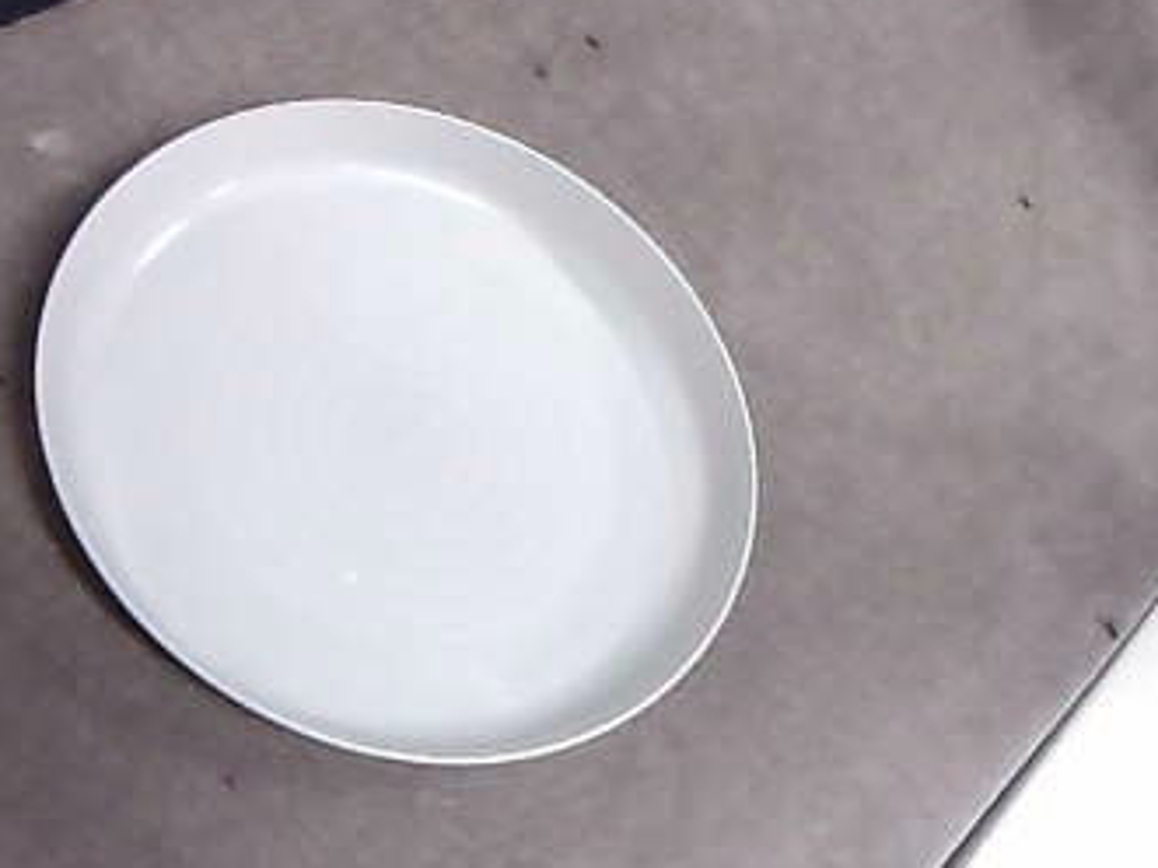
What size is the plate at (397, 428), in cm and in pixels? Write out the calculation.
Actual size ~ 18.7 cm
Edge pixels: (84, 224), (707, 639)
Size in pixels = sqrt((707 - 84)**2 + (639 - 224)**2) = 749 px
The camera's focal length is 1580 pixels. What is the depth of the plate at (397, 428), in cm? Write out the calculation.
Distance = focal length * actual size / size in pixels = 1580 * 18.7 / 749 = 39.4 cm
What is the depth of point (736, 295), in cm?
49.7
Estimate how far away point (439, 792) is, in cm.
39.4
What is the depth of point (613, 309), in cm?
46.2
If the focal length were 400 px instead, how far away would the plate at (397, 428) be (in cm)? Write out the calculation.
Distance = focal length * actual size / size in pixels = 400 * 18.7 / 749 = 10.0 cm
